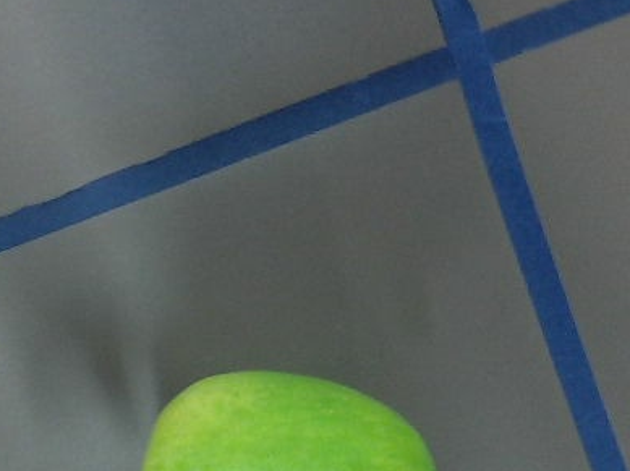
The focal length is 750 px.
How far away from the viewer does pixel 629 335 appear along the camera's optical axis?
0.752ft

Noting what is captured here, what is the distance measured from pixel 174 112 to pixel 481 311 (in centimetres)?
10.7

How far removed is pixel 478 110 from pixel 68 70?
118 millimetres

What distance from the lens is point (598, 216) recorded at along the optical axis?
0.751ft

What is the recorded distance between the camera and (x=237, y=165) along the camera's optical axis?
219mm

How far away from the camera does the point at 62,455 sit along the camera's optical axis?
212 millimetres

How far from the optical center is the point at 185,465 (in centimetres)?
16.5

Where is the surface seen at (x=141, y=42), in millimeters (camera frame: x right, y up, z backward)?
(-50, 55, -217)

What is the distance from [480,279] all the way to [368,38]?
0.252 feet

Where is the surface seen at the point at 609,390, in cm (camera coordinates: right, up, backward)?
(8.7, -4.6, -22.8)

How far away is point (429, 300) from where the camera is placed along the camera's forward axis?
223 mm

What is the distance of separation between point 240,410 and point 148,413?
0.191 ft

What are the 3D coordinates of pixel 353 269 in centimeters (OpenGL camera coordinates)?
(1.1, -1.0, -22.1)

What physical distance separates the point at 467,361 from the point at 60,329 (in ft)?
0.39

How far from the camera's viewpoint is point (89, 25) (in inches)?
8.49

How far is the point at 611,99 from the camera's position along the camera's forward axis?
0.23 m

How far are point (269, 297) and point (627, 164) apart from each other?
0.11 meters

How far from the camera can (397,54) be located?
0.22 metres
